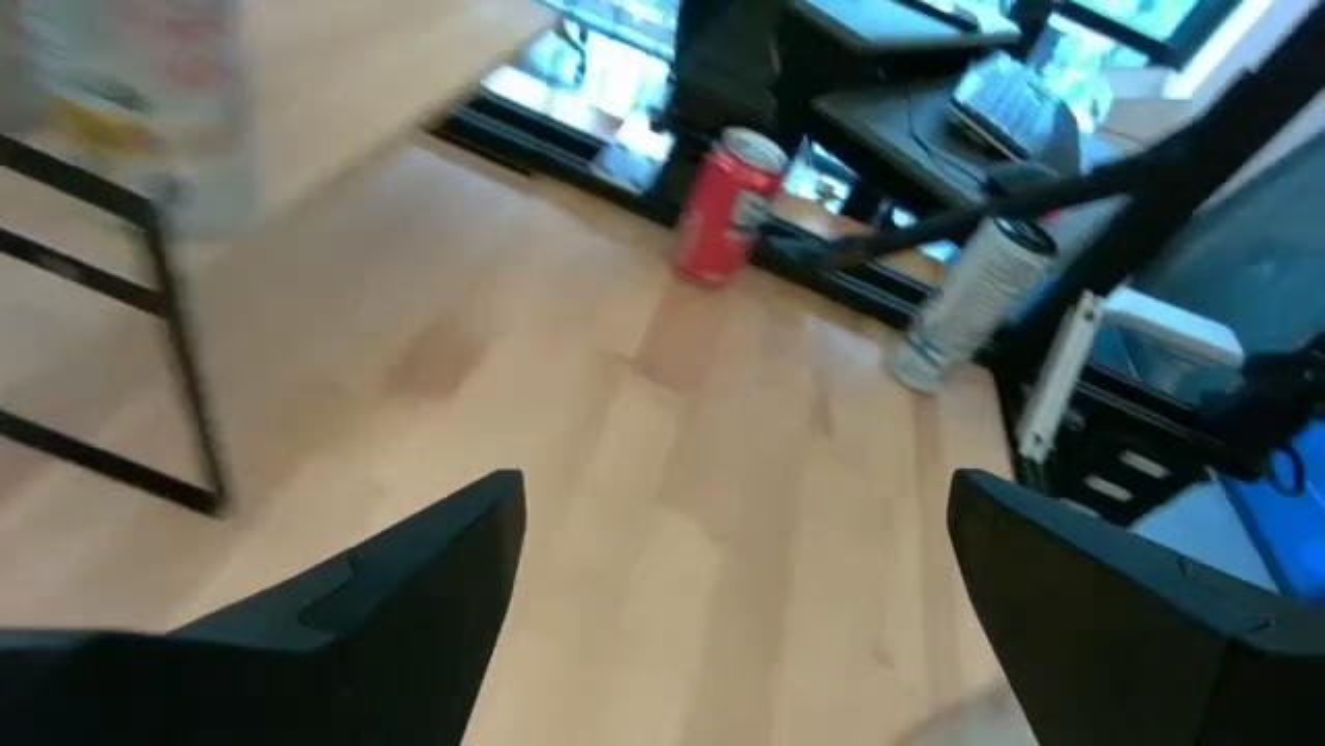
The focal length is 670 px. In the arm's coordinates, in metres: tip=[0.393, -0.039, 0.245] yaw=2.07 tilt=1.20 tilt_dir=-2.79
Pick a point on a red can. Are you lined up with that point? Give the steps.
Red can: pixel (738, 183)
Going straight down, the gripper lands: below the image
Gap right in the image ≈ 0.092 m
Gap up in the image ≈ 0.413 m
Image right, in the arm's axes = (cos(yaw), sin(yaw)) = (cos(2.07), sin(2.07)) = (-0.479, 0.878)
Image up, in the arm's axes = (-sin(yaw), cos(yaw)) = (-0.878, -0.479)
Move = gap right × image right + gap up × image up = 0.092 × (-0.479, 0.878) + 0.413 × (-0.878, -0.479) = (-0.407, -0.117) m
Target = tip + move = (0.393, -0.039) + (-0.407, -0.117) = (-0.014, -0.156) m
Distance to move = √((-0.407)² + (-0.117)²) = 0.423 m
Lined up (within 0.02 m)? 0.423 ≥ 0.02, so no
